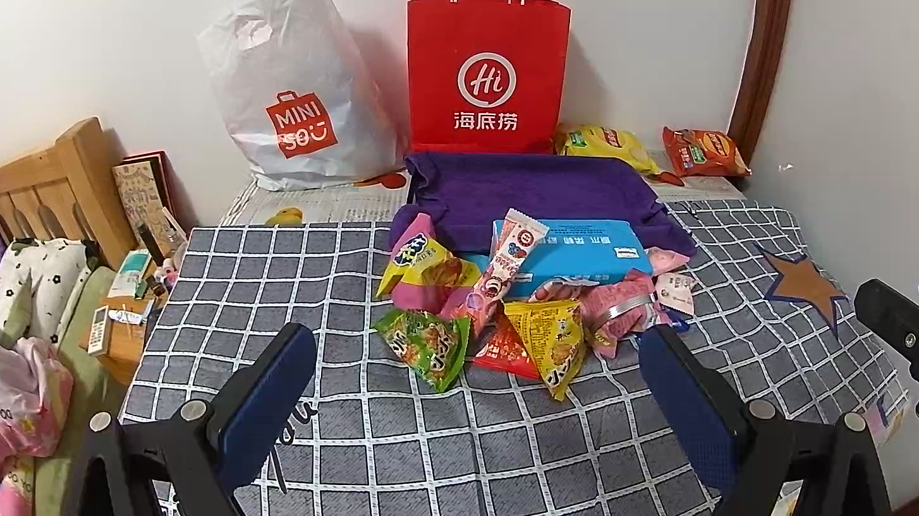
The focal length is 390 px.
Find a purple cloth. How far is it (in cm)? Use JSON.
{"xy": [462, 191], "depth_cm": 56.0}
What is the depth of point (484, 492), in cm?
22.3
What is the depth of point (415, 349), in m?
0.303
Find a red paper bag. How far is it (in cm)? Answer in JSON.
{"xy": [486, 60], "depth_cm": 52.1}
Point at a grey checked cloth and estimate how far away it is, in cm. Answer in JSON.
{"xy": [490, 488], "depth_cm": 22.7}
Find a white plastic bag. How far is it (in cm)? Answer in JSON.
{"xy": [297, 95], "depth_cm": 46.8}
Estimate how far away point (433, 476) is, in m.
0.232
